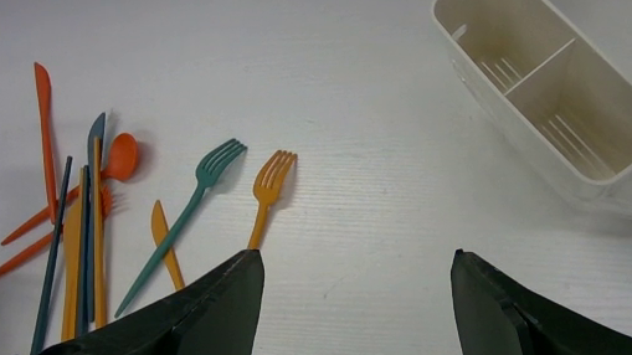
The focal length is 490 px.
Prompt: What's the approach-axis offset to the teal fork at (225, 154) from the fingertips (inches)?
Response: 8.3 inches

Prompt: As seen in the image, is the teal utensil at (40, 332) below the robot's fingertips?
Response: yes

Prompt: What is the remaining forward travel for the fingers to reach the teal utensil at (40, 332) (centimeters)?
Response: 10.2 centimeters

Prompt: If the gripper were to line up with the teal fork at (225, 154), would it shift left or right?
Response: left

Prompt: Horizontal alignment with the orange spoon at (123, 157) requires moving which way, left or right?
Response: left

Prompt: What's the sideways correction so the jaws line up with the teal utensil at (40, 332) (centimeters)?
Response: 27.5 centimeters to the left

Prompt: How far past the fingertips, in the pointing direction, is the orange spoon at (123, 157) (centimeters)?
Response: 22.1 centimeters

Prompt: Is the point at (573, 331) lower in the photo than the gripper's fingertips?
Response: yes

